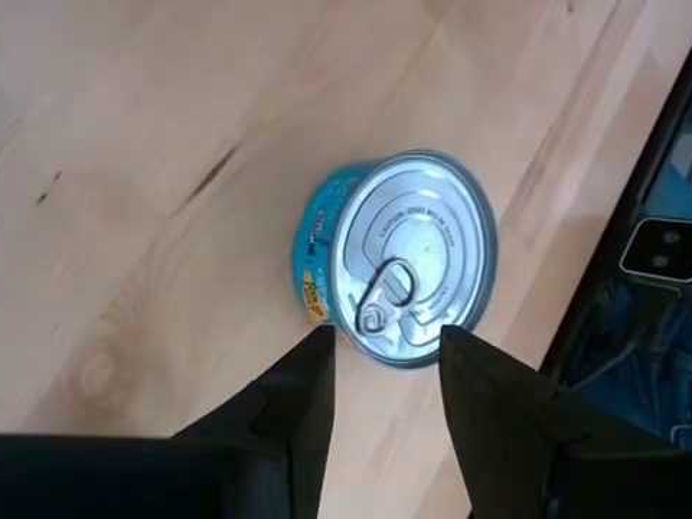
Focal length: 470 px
Tell me the distance from the camera to the blue tin @ (398, 260). Answer in centimetres. No need to be exact. Tell me briefly. -> It's roughly 18 centimetres from the lens.
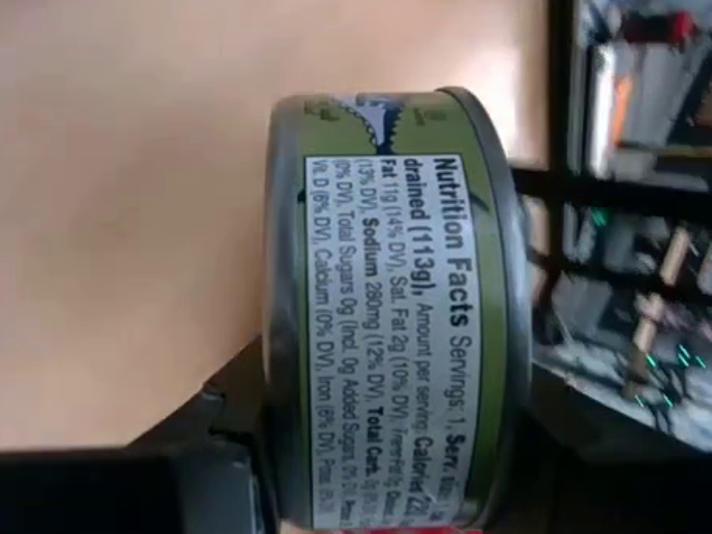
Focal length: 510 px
Tell me the distance from the camera to the green-labelled tin @ (396, 301). Answer in centimetres. No need to be exact. Tell me briefly. -> It's roughly 7 centimetres from the lens.
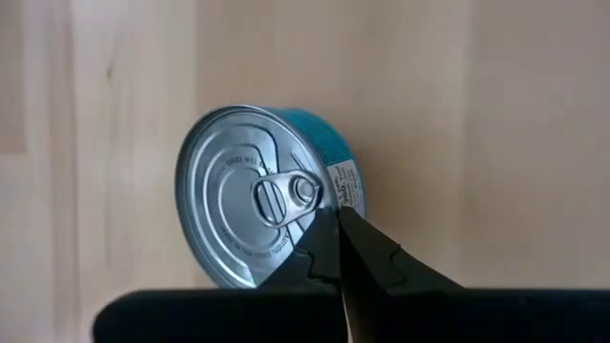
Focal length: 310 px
Tell me the distance from the camera to the teal-labelled tin @ (267, 194). Answer in centimetres. No need to be exact. Tell me briefly. -> It's roughly 12 centimetres from the lens.
